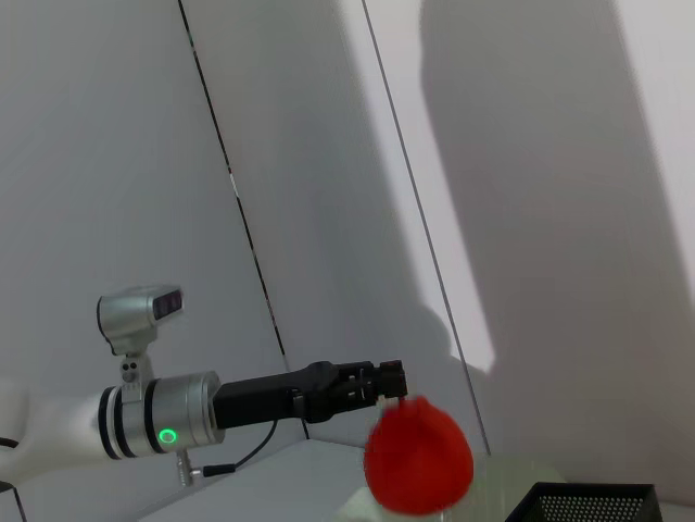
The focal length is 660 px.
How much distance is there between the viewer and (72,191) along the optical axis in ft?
3.00

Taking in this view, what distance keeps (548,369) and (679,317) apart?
0.14 m

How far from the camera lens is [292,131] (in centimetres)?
85.8

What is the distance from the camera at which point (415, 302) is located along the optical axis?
2.469 ft

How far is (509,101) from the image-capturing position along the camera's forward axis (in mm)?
574

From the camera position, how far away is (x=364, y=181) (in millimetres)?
767

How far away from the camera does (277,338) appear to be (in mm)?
1047

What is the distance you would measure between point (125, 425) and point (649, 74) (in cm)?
45.9

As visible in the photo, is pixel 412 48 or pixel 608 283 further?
pixel 412 48

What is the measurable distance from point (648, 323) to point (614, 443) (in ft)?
0.41

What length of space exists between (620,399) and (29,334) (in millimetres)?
718

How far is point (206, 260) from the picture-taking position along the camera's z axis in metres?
1.00

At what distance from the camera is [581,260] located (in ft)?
1.83

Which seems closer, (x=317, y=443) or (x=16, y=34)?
(x=16, y=34)

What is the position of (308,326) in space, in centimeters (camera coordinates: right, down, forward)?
(-6.7, 9.4, 96.1)

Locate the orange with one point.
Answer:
(420,460)

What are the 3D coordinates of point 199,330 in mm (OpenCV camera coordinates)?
(-232, 101, 984)

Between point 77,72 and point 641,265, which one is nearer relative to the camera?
point 641,265
